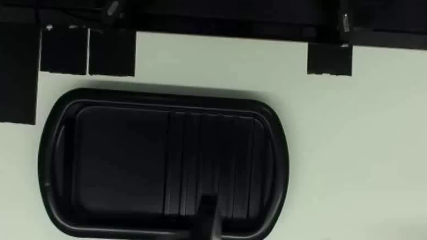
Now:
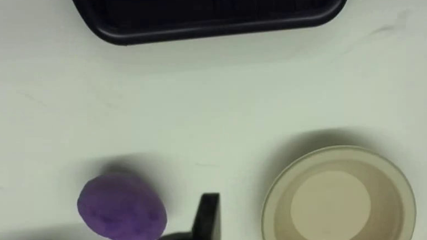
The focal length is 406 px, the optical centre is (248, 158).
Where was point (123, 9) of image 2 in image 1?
[85, 202]
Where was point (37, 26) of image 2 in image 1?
[9, 203]
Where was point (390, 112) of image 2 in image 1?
out of view
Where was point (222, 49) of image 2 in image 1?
out of view
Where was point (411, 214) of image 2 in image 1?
out of view
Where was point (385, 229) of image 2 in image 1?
out of view
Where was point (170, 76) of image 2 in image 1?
out of view
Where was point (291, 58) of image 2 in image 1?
out of view
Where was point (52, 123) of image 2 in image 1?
out of view
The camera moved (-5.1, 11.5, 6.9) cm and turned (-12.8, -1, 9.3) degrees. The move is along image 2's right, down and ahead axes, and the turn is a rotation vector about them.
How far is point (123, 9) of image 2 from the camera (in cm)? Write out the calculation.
Match in image 1: (85, 202)
Lens distortion: small
Corrected for the turn = (85, 202) rotated by (12.8, 1, -9.3) degrees = (96, 136)
Parallax in y = 136 − 9 = 127 px
Pixels from centre = 136 − 158 = -22 px
Depth = (focal length × move down − pixels from centre × move ahead) / parallax = (406 × 11.5 − (-22) × 6.9) / 127 = (4669 − (-151.8)) / 127 = 4820.8 / 127 = 38.0 cm
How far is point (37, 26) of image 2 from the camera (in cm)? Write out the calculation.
Match in image 1: (9, 203)
Lens distortion: small
Corrected for the turn = (9, 203) rotated by (12.8, 1, -9.3) degrees = (24, 149)
Parallax in y = 149 − 26 = 123 px
Pixels from centre = 149 − 158 = -9 px
Depth = (focal length × move down − pixels from centre × move ahead) / parallax = (406 × 11.5 − (-9) × 6.9) / 123 = (4669 − (-62.1)) / 123 = 4731.1 / 123 = 38.5 cm
